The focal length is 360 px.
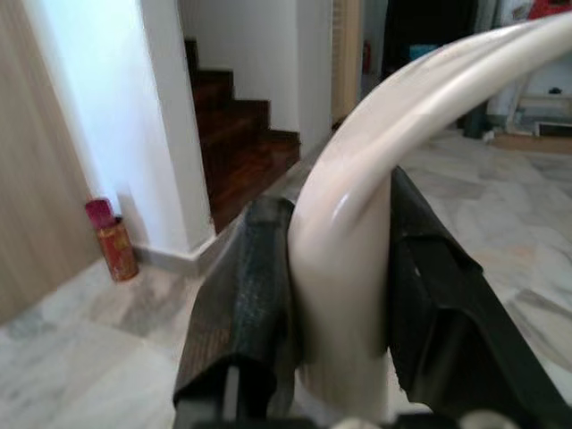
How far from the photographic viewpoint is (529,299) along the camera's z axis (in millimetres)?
1119

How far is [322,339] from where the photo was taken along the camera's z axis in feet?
0.232

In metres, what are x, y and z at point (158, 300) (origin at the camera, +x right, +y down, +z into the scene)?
(-0.420, 0.301, 1.187)

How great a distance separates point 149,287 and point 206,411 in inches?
50.17

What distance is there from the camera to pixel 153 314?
3.724 feet

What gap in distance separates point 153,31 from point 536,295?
4.478 feet

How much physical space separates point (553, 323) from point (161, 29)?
53.66 inches

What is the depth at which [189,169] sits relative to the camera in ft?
3.775

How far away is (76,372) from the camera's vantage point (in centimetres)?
95.8

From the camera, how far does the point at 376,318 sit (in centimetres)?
6.9

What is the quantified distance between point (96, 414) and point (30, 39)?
104.7cm

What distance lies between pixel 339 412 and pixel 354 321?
24mm

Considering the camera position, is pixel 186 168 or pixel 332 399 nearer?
pixel 332 399

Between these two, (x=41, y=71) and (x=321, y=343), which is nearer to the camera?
(x=321, y=343)

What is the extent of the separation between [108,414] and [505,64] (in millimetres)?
1049

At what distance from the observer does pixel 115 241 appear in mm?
1204

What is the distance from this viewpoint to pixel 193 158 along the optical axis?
115.8cm

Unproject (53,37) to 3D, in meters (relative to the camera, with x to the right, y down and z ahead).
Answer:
(-0.672, -0.493, 1.041)

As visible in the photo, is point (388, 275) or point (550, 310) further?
point (550, 310)

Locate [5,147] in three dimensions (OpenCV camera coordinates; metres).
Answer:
(-0.809, -0.179, 1.041)

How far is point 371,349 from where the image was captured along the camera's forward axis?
7.2 centimetres
